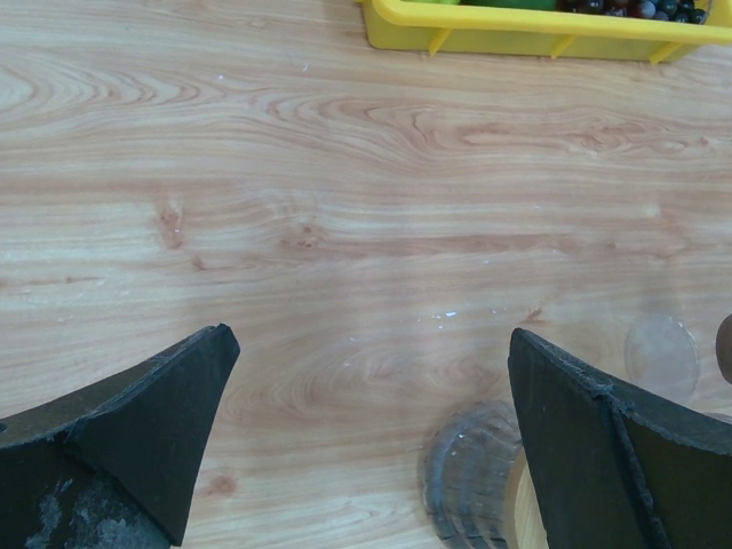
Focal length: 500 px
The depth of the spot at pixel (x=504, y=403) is 37.6 centimetres.
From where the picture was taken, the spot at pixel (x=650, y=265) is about 45.0 centimetres away.
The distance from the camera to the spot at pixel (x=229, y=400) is 31.8 centimetres.
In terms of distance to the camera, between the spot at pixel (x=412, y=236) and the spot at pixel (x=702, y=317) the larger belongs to the spot at pixel (x=702, y=317).
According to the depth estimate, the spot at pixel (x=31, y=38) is 32.4 centimetres from the camera.
